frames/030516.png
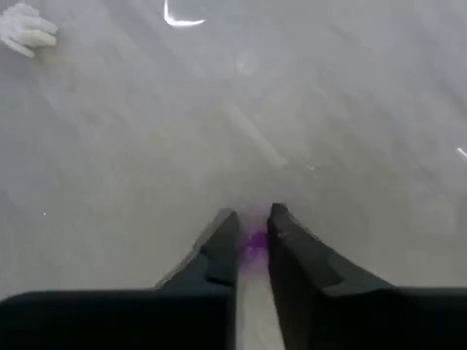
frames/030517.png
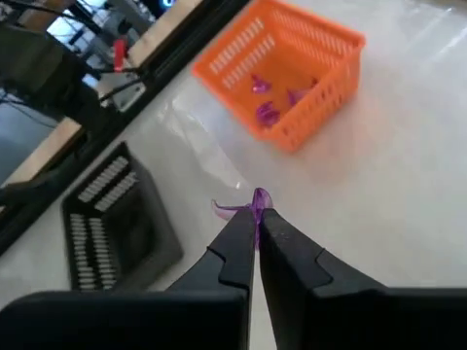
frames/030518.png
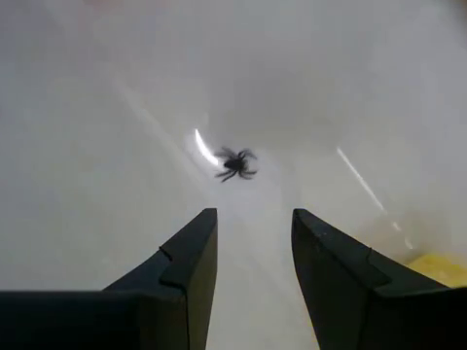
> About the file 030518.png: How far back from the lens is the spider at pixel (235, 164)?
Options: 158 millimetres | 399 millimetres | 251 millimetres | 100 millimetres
251 millimetres
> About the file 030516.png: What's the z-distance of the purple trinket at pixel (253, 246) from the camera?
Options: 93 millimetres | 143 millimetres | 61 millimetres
93 millimetres
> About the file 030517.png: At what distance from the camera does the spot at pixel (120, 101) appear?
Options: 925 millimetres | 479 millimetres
479 millimetres
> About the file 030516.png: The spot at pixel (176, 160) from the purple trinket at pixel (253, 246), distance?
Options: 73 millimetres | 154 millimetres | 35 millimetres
35 millimetres
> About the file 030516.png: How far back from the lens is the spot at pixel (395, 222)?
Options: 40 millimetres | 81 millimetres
81 millimetres
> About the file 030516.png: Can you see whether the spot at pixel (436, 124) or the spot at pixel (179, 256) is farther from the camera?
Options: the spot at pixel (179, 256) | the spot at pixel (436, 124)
the spot at pixel (179, 256)
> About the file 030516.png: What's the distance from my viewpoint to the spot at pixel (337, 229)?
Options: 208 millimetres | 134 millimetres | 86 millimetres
86 millimetres
